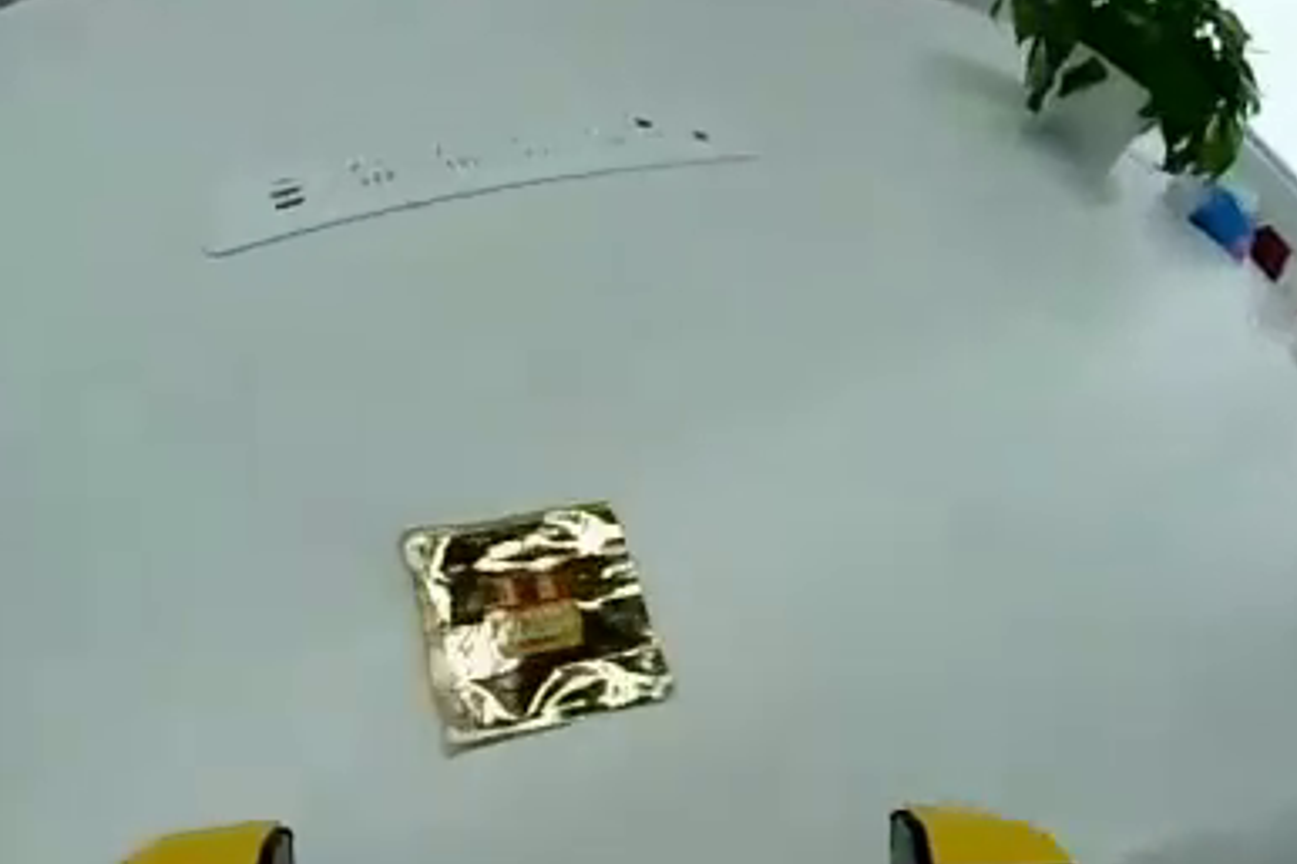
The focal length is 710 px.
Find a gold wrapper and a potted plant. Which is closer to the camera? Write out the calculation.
Gold wrapper: pixel (539, 623), depth ≈ 19.3 cm
Potted plant: pixel (1083, 1), depth ≈ 47.3 cm
Depths: 19.3 < 47.3
Closer to the camera: gold wrapper
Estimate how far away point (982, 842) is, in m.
0.082
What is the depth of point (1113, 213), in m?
0.520
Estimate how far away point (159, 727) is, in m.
0.155
